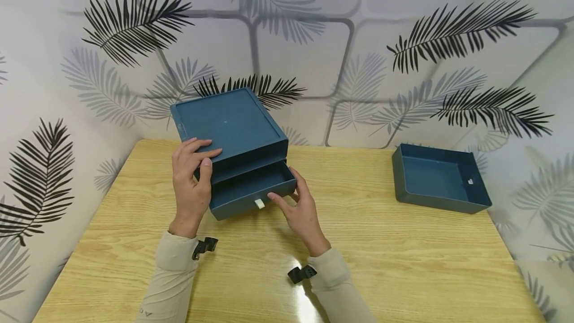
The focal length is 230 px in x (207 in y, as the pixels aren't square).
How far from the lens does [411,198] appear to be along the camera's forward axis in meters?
0.61

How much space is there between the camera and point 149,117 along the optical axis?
2.134 feet

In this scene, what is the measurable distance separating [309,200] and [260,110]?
23.5 centimetres

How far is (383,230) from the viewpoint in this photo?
565 millimetres

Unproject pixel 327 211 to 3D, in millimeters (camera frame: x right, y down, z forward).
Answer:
(107, 140, 592)

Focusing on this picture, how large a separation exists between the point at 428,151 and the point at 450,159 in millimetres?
67

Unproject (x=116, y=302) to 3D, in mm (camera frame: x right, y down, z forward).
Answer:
(-338, 309, 461)

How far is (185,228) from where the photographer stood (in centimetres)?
39.4

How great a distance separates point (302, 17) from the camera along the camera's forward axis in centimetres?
42.5

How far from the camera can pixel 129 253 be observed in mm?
520

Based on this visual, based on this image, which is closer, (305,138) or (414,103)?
(414,103)

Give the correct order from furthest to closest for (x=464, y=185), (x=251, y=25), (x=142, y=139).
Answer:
(x=142, y=139) > (x=464, y=185) > (x=251, y=25)

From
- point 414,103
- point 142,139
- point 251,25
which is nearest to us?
point 251,25

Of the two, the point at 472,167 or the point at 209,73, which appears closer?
the point at 209,73

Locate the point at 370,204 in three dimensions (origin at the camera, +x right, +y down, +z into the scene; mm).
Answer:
(220, 124, 606)

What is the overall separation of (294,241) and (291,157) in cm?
27.1

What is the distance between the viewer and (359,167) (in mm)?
687

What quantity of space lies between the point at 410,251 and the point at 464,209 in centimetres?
20.3

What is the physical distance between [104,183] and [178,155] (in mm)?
355

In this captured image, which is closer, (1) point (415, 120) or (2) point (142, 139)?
(1) point (415, 120)

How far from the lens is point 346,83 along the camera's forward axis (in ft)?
1.78

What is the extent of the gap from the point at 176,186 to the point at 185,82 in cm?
30.3

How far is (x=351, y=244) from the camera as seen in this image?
0.54 m
